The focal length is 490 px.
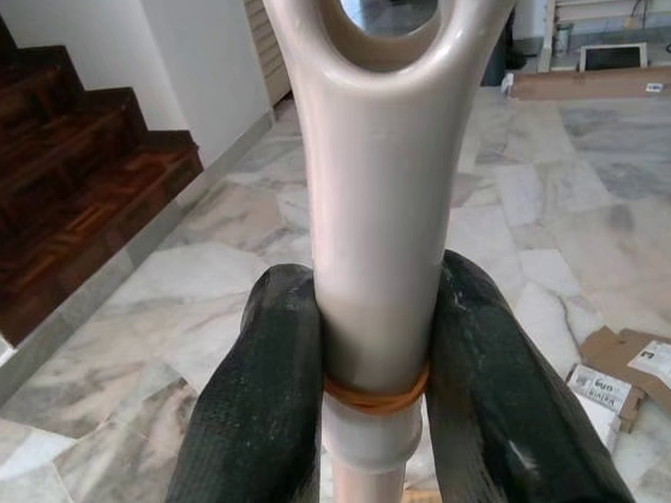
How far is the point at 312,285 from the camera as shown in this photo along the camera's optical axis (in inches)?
3.23

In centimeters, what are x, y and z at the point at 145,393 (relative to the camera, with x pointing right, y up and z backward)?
(-44.2, -33.0, -112.9)

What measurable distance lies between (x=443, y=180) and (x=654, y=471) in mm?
986

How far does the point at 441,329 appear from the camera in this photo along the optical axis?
80 mm

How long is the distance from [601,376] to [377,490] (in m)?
0.96

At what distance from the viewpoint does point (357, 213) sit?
0.220 feet

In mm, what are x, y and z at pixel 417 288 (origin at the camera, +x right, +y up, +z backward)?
(12, -6, -74)

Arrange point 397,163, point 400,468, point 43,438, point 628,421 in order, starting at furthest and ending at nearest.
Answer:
point 43,438, point 628,421, point 400,468, point 397,163

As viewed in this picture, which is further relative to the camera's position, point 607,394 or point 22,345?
point 22,345

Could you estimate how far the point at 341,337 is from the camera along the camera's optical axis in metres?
0.08

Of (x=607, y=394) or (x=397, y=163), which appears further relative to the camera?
(x=607, y=394)

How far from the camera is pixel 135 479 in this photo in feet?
3.17

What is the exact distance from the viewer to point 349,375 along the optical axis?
0.272ft

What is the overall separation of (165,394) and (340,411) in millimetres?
1137

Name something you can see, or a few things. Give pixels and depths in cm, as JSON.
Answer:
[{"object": "beige broom handle", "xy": [377, 209], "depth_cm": 6.6}]

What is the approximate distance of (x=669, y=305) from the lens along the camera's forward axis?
1063mm

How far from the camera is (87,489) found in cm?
96.7

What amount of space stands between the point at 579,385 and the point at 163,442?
835mm
